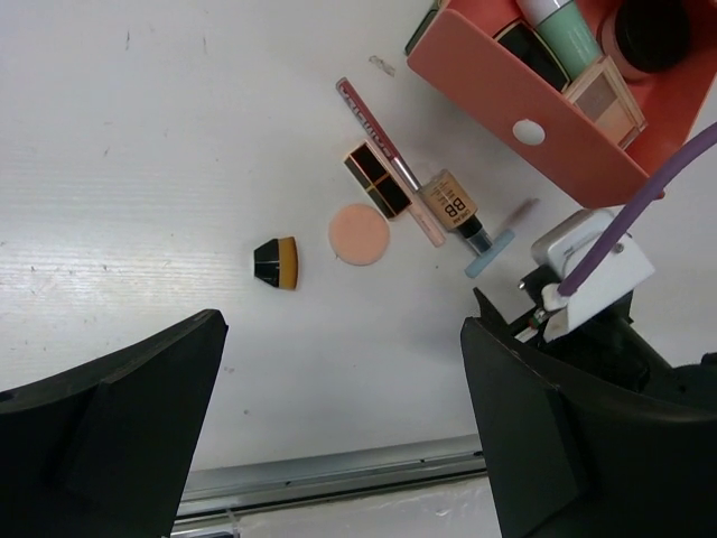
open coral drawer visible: Y
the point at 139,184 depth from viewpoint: 37.2 cm
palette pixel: 605,95
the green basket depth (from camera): green basket not found
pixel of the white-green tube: 560,28
